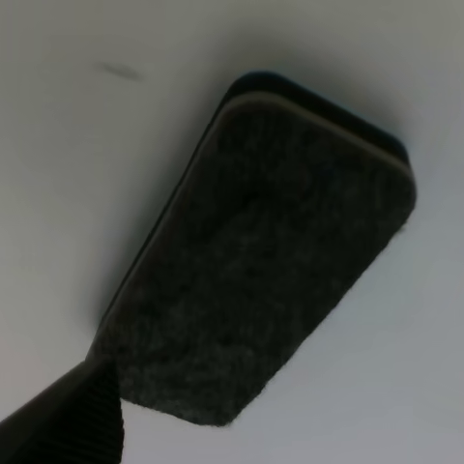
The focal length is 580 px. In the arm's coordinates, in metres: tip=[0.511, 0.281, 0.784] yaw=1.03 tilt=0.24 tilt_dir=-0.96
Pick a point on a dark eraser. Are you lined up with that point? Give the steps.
Dark eraser: pixel (292, 193)
Where the gripper would land: (320, 265)
Offset right in the image ≈ -0.007 m
Offset up in the image ≈ 0.021 m
Image right, in the arm's axes = (cos(yaw), sin(yaw)) = (cos(1.03), sin(1.03)) = (0.515, 0.857)
Image up, in the arm's axes = (-sin(yaw), cos(yaw)) = (-0.857, 0.515)
Move = offset right · image right + offset up · image up = -0.007 · (0.515, 0.857) + 0.021 · (-0.857, 0.515) = (-0.022, 0.005) m
Goal = tip + move = (0.511, 0.281) + (-0.022, 0.005) = (0.489, 0.286) m
Length of the move = √((-0.022)² + 0.005²) = 0.023 m
Lined up (within 0.02 m)? 0.023 ≥ 0.02, so no
